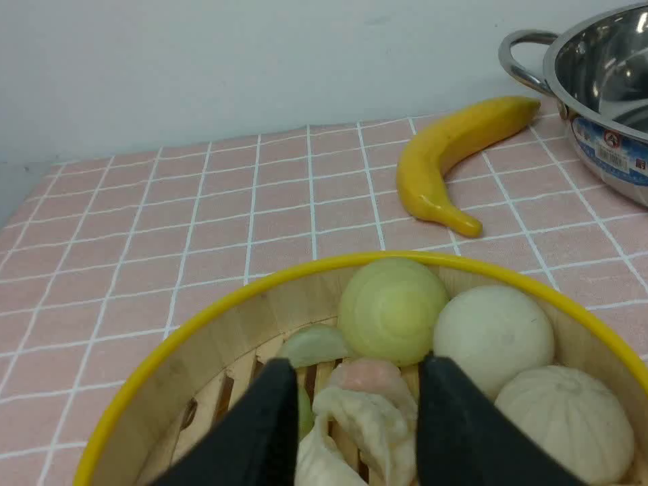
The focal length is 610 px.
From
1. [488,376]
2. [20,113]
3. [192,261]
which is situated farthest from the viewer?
[20,113]

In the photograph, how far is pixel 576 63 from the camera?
0.46 m

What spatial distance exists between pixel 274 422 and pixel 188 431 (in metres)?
0.24

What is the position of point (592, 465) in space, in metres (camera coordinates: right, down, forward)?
(0.094, 0.078, 0.210)

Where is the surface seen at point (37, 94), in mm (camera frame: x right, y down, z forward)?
(-260, -135, 569)

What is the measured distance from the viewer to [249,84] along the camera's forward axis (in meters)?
0.56

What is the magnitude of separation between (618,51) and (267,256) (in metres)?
0.32

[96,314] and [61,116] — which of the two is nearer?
[96,314]

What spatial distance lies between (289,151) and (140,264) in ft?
0.59

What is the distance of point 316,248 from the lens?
0.43 meters

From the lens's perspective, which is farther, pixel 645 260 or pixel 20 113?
pixel 20 113

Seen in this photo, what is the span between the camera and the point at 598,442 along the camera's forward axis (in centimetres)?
21.4

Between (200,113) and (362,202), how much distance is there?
0.20m

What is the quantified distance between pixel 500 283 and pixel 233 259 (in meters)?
0.20

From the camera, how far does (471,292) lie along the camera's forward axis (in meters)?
0.28

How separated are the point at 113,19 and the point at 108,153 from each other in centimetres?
13.3

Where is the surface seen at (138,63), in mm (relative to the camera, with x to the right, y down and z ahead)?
(-164, -160, 552)

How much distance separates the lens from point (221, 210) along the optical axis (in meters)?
0.49

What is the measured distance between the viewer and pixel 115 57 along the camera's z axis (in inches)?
21.59

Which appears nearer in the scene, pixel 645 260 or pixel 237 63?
pixel 645 260

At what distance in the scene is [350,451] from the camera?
0.24 meters

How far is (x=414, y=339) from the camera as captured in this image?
0.943ft

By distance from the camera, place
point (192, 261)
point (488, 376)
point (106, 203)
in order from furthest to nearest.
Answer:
point (106, 203)
point (192, 261)
point (488, 376)
